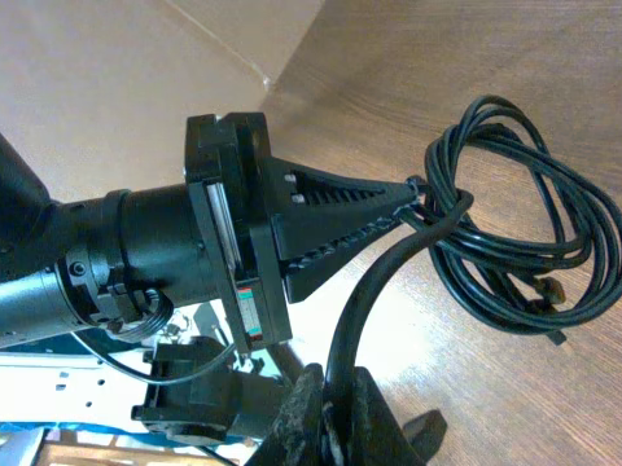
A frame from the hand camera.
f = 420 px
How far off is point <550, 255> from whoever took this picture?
16.6 centimetres
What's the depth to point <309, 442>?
6.1 centimetres
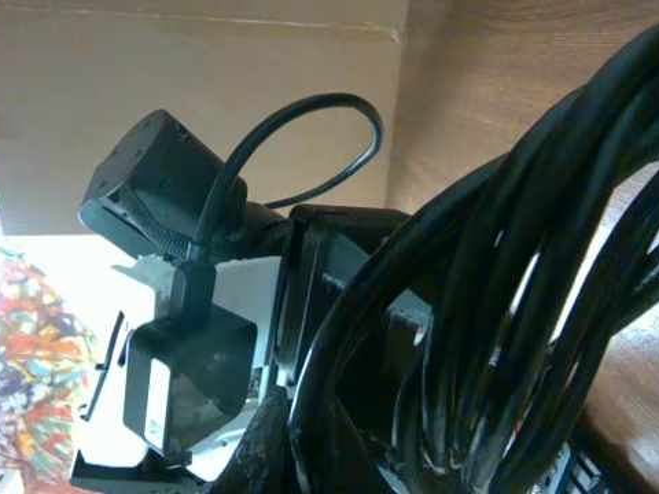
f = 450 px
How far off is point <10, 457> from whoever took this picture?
260.0 centimetres
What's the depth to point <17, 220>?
84.6 centimetres
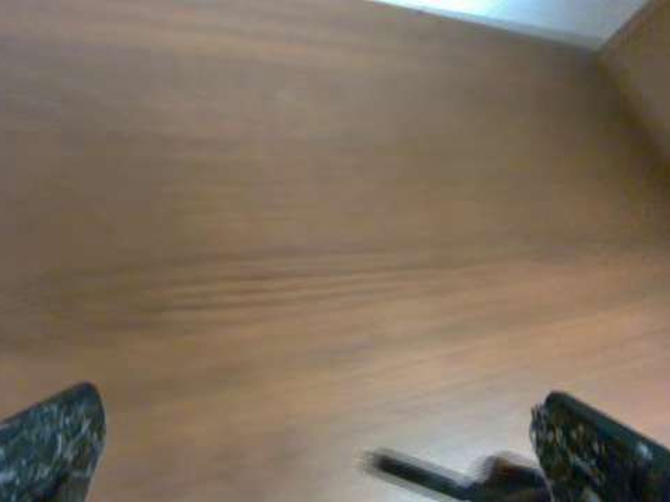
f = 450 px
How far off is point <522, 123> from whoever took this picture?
63.7 centimetres
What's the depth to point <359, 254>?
41.4 centimetres
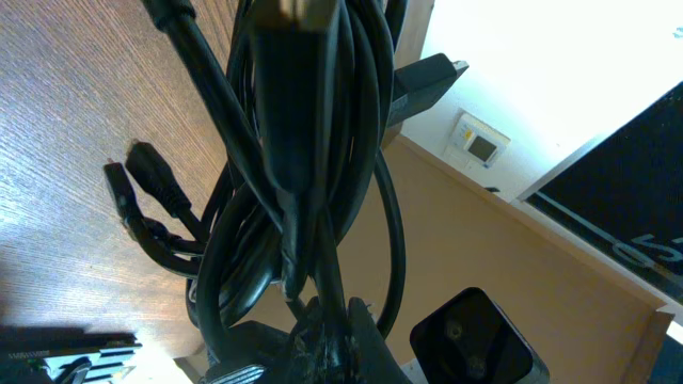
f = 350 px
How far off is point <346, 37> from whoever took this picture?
8.9 centimetres
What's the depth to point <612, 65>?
51.1 centimetres
